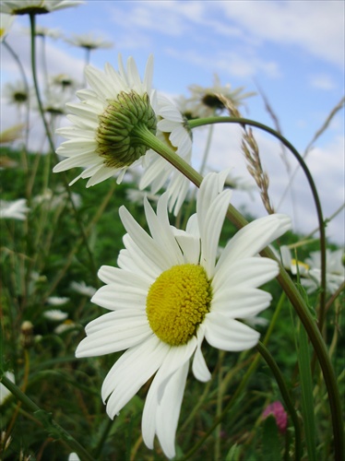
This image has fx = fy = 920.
I need to know: is the large daisy bloom at x=178, y=304 over 70 mm from the camera?

Yes

I'd like the distance from the camera to the yellow flower center at x=178, y=302. Use mm. A rough figure will do. Digits only.

185

Which is farther out, the point at x=163, y=167 or the white petal at x=212, y=230?

point at x=163, y=167

distance from camera to the point at x=98, y=100? Use mm. A rough figure will do. Digits only.

206

If I'm looking through this camera, how far away is the point at x=115, y=153? Use mm. A rough figure will do. Digits only.

204

